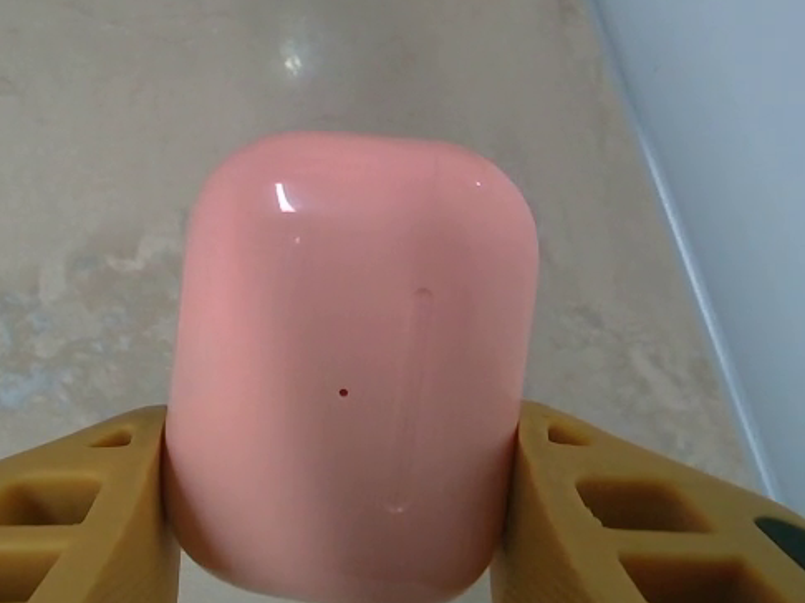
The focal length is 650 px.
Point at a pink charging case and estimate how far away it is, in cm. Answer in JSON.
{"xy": [361, 269], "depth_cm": 7.4}
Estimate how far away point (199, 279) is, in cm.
7.9
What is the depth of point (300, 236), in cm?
7.5
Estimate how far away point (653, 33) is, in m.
0.56
